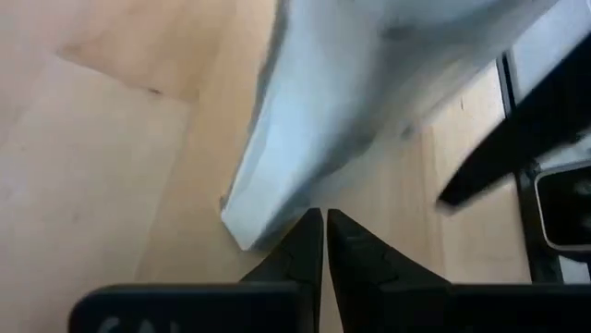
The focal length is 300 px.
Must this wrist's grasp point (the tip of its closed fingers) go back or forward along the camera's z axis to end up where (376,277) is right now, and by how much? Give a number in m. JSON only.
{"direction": "back", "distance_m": 0.049}

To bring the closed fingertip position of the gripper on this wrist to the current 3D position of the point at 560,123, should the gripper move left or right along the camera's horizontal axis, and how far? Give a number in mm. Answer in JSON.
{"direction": "right", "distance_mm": 35}

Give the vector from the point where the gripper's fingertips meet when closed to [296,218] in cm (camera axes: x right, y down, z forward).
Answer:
(-1.1, 0.0, 0.6)

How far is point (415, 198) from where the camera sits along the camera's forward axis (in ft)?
0.479

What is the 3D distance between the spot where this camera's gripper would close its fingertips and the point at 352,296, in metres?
0.038

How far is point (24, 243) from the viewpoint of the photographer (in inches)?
3.19

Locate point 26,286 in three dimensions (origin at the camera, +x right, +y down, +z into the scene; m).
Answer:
(-0.072, 0.031, 0.079)

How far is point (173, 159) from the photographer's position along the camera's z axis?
0.105 m

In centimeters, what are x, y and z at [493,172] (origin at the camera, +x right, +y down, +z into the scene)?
(4.0, 0.1, 6.1)

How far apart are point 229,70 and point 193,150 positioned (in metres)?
0.039

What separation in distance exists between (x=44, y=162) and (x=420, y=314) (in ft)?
0.349

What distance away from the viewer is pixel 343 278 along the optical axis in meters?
0.080

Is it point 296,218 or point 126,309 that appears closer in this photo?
point 126,309

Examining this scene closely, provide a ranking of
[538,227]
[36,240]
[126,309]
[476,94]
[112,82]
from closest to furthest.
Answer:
1. [126,309]
2. [36,240]
3. [112,82]
4. [538,227]
5. [476,94]

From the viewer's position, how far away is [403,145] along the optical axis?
5.88 inches

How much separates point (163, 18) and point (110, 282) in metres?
0.099

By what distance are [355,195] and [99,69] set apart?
108mm

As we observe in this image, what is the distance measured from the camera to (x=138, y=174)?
99 mm

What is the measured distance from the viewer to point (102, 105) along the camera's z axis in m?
0.100

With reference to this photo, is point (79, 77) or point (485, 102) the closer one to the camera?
point (79, 77)

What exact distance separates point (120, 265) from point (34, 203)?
1.15 inches

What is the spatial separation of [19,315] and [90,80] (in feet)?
0.236

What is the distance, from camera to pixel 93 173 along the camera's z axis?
9.3cm

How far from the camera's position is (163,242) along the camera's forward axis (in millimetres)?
96

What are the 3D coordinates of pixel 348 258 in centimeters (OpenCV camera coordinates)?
(1.3, 2.2, 7.5)

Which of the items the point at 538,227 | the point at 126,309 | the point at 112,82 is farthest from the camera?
the point at 538,227
